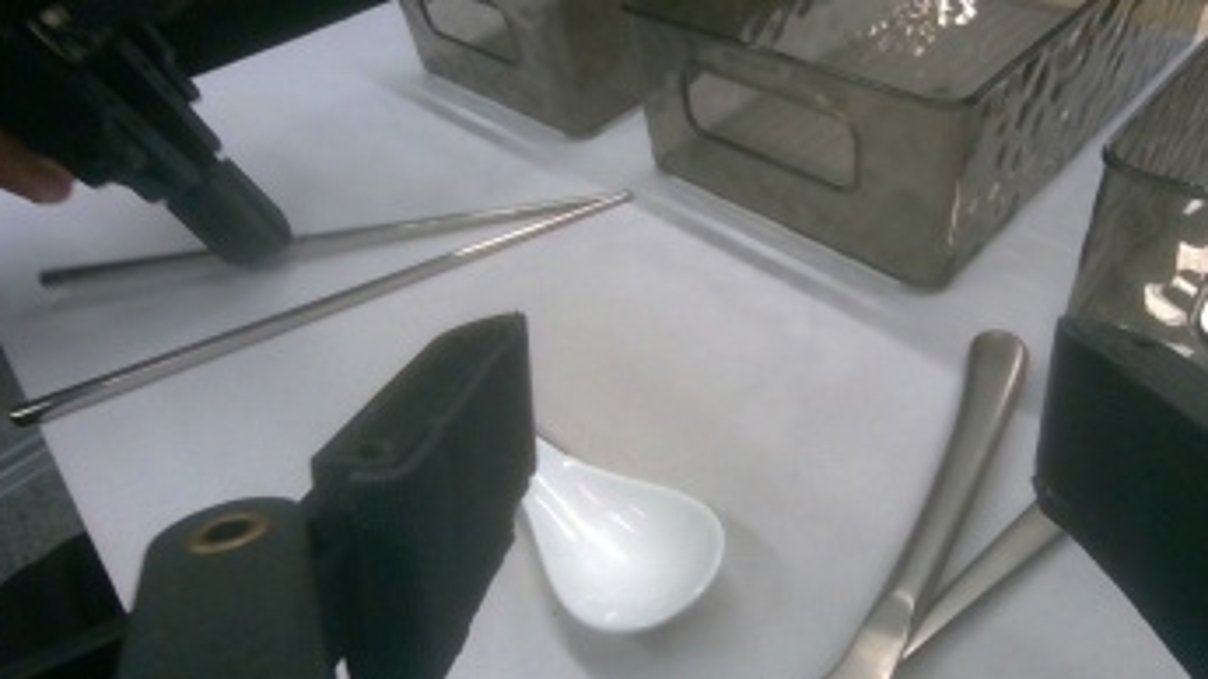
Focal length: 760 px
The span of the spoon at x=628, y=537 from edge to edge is 4.2 cm.
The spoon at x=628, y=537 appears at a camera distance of 21.5 cm.
